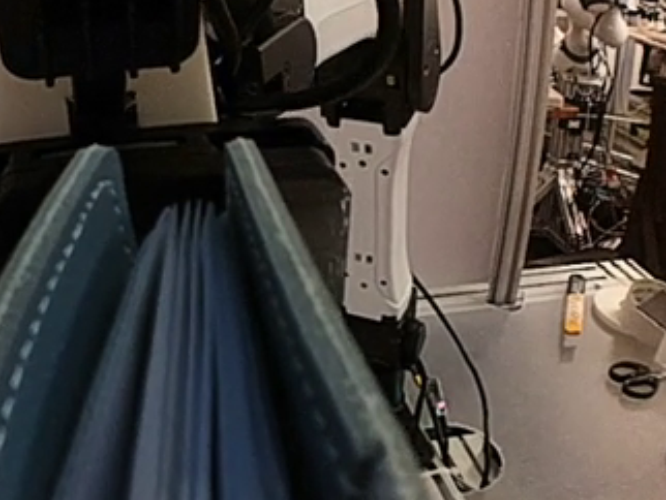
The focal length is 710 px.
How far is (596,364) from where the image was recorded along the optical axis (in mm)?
843

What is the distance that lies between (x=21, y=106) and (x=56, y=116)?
1.1 cm

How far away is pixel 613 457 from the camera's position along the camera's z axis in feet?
2.27

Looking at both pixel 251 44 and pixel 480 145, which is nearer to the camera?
pixel 251 44

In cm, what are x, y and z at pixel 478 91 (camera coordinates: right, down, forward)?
(17.8, -19.0, 83.0)

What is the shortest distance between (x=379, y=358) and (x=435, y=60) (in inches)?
10.52

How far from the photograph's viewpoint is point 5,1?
111 mm

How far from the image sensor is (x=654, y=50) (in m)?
3.10

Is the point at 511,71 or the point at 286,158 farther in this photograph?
the point at 511,71

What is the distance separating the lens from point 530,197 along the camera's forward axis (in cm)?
89.3

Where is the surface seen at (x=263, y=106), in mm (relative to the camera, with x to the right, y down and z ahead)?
(-25, -54, 263)

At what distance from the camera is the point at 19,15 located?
0.380 ft

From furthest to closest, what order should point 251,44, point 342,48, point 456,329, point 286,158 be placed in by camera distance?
point 456,329 → point 342,48 → point 251,44 → point 286,158

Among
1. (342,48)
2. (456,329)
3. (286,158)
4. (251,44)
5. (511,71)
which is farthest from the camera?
(456,329)

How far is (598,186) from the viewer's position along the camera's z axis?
9.727 ft

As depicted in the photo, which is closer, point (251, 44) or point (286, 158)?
point (286, 158)

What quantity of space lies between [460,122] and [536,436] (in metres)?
0.37

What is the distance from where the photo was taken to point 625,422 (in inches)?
29.27

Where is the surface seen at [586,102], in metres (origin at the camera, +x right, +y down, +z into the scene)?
(1.026, -0.598, 2.696)

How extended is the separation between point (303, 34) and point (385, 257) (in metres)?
0.29

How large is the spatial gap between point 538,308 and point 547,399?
201mm

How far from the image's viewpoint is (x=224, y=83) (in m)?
0.25

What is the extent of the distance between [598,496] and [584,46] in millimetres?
2050
